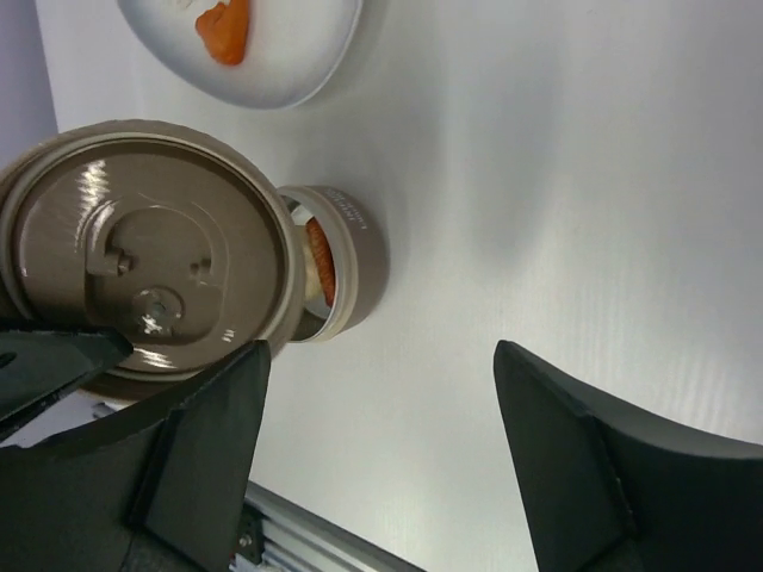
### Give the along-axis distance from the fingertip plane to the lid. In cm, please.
That'd be 5.6 cm.

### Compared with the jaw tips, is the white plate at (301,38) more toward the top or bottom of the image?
The white plate at (301,38) is closer to the top edge than the jaw tips.

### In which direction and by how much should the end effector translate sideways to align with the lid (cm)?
Around 9.7 cm to the left.

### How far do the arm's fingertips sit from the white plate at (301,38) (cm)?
Distance is 28.8 cm.

